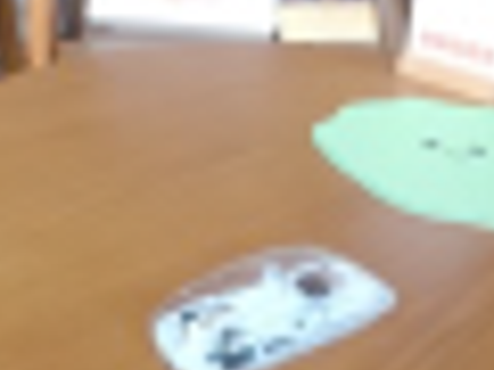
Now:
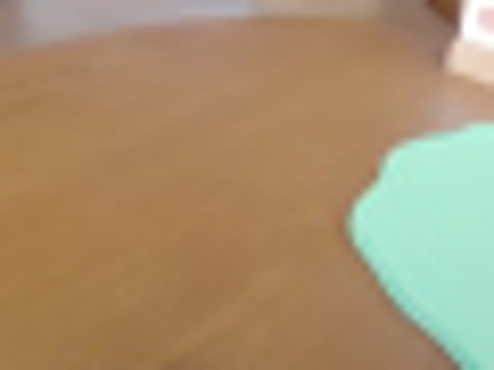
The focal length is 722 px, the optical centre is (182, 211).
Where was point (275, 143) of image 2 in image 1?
[271, 101]
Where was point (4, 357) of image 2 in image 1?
[104, 174]
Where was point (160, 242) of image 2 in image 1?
[196, 136]
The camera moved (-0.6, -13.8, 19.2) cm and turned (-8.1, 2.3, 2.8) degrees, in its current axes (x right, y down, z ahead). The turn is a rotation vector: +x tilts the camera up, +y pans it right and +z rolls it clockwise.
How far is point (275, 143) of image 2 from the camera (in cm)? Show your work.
Match in image 1: (271, 101)
Lens distortion: small
With the camera's turn undone = (271, 101) rotated by (8.1, -2.3, -2.8) degrees = (236, -9)
Shift in y = -9 - 143 = -152 px
Pixels from centre = -9 - 211 = -220 px
Depth = (focal length * move down - pixels from centre * move ahead) / shift = (722 * (-13.8) - (-220) * 19.2) / (-152) = (-9963.6 - (-4224)) / (-152) = -5739.6 / (-152) = 37.8 cm
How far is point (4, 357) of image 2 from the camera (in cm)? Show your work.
Match in image 1: (104, 174)
Lens distortion: too large to triangulate
Depth ≈ 25.4 cm
